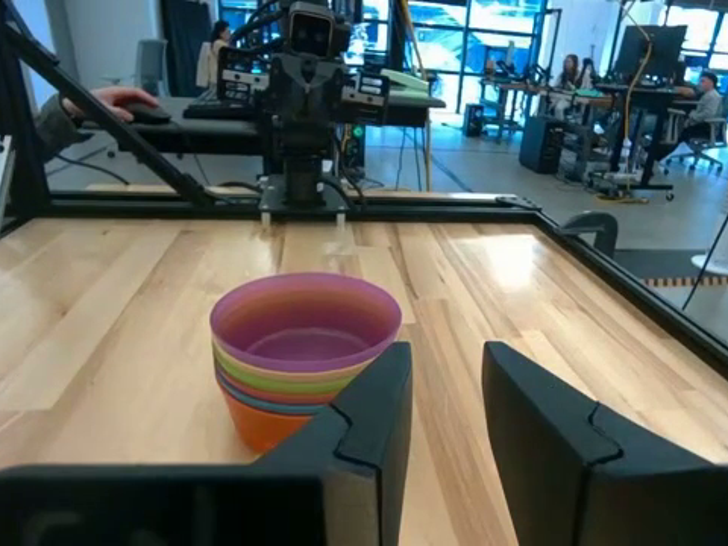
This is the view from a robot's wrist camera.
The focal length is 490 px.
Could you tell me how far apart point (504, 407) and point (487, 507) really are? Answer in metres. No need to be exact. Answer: 0.22 metres
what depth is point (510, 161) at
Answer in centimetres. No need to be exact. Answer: 472 centimetres
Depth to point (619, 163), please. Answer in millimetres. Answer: 4048 millimetres
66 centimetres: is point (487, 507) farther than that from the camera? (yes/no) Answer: No
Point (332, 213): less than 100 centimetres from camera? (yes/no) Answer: Yes
